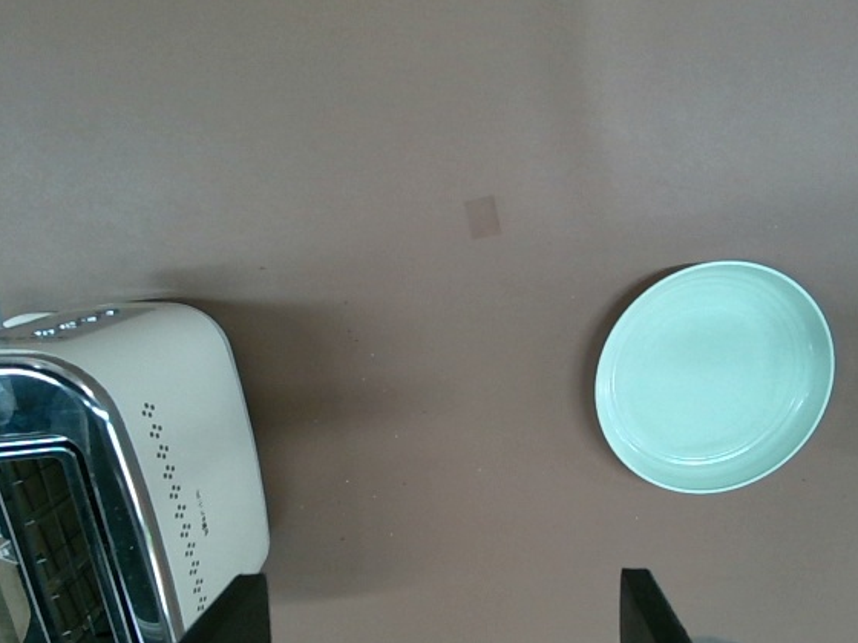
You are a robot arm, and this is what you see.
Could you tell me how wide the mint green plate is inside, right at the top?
187 mm.
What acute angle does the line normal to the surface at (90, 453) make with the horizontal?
85 deg.
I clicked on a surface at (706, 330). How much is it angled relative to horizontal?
2 deg.
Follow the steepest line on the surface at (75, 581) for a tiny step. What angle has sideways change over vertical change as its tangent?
5 deg.
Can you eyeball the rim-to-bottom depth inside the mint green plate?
16 mm.
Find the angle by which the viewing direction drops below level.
78 deg.
